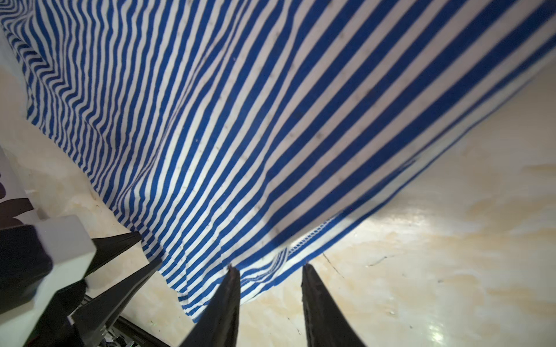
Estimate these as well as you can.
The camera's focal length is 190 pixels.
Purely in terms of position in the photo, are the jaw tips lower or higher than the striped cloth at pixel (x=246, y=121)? Lower
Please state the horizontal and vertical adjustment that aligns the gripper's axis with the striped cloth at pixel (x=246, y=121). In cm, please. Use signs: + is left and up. [1.7, 5.8]
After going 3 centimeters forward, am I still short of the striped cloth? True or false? True
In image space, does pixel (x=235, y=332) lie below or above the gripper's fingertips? Below
